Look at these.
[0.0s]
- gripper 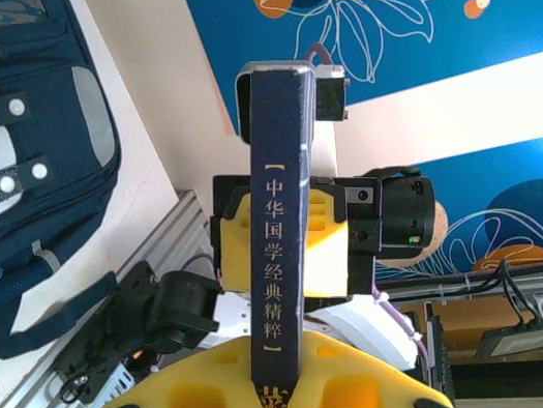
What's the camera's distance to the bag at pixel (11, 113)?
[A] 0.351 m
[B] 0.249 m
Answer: A
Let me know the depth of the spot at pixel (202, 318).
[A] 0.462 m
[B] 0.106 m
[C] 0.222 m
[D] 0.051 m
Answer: A
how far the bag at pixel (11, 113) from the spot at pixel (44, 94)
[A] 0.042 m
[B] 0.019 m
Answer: A
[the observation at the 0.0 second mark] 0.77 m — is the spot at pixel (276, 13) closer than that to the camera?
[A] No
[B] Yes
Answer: B
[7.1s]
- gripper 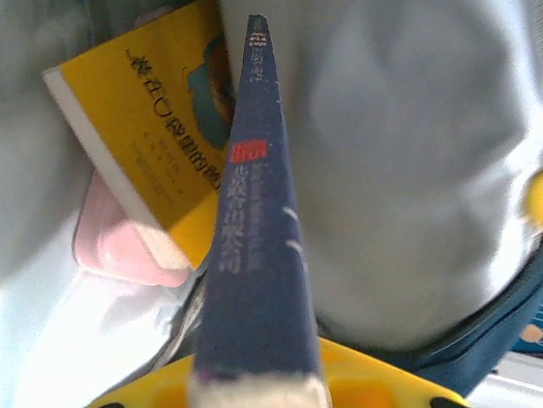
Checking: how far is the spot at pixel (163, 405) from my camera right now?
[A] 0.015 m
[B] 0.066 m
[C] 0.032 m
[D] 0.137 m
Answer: B
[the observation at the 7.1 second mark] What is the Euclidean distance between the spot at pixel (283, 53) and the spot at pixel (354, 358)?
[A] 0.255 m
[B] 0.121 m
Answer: B
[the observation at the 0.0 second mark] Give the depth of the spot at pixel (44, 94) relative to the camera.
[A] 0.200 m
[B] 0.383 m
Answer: B
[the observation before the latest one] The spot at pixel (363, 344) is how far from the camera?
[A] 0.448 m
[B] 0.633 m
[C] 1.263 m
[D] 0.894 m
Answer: A
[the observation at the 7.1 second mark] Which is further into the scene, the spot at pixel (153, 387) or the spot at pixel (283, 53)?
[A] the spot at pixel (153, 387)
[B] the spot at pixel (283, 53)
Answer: B
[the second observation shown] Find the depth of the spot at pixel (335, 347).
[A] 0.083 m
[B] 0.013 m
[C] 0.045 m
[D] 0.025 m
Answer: A
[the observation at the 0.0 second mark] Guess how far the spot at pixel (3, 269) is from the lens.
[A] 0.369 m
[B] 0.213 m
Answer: A
